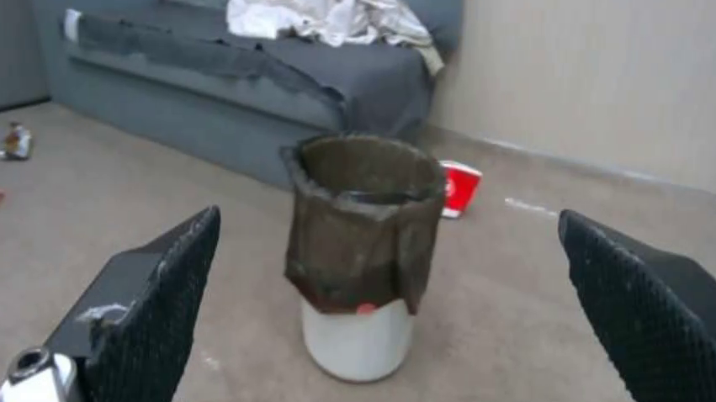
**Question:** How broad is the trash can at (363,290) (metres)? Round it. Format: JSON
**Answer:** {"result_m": 0.22}

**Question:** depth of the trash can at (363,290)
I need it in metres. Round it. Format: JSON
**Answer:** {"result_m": 0.58}

